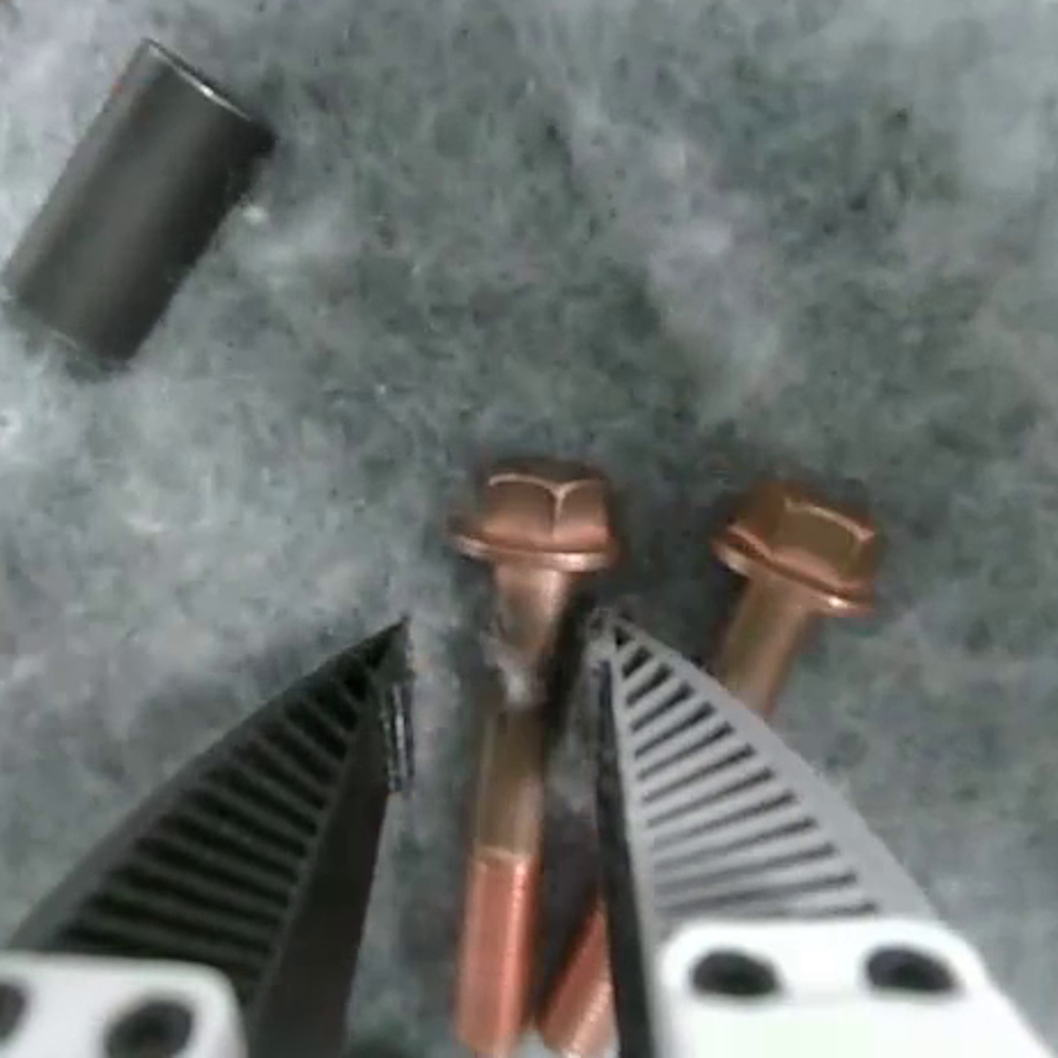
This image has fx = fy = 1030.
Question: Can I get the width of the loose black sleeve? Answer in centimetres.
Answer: 1.9 cm

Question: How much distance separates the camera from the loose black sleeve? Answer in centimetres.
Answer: 11.8 cm

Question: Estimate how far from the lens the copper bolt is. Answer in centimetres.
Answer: 12.2 cm

